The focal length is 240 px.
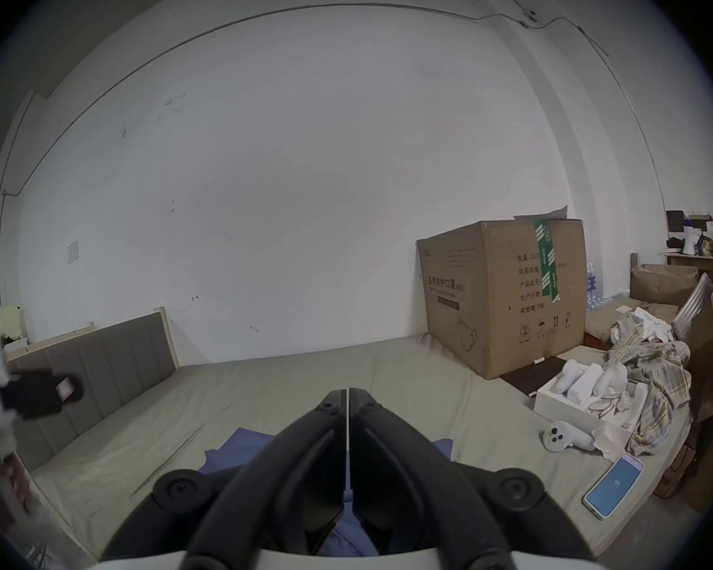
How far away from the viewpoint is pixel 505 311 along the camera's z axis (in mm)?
643

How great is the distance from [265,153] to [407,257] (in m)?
0.96

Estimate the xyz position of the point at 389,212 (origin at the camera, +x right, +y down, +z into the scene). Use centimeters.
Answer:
(17.6, -37.7, 120.0)

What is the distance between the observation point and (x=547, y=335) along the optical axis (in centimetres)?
65.4

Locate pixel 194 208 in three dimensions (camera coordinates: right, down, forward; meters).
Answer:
(-0.923, -0.449, 1.110)

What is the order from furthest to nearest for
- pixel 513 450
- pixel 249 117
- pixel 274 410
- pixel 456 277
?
pixel 249 117, pixel 456 277, pixel 274 410, pixel 513 450

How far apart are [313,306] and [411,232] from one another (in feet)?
2.11

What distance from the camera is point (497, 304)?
640 mm

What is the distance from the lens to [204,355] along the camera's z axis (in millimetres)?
1173

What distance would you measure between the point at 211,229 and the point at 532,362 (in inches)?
63.07

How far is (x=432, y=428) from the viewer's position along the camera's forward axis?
49.2cm

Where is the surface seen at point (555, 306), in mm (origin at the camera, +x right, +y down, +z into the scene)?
(703, 69, 648)

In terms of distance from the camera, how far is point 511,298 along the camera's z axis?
640 millimetres

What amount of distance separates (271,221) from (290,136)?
50.4 cm

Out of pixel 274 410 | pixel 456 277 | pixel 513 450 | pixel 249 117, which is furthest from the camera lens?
pixel 249 117

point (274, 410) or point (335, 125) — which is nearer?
point (274, 410)

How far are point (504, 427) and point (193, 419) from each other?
923 mm

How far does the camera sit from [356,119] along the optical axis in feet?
3.75

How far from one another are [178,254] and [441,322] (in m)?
1.47

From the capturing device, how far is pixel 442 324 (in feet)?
3.40

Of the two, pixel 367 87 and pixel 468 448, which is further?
pixel 367 87

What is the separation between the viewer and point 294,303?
3.925 ft

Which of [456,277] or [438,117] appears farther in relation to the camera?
[438,117]
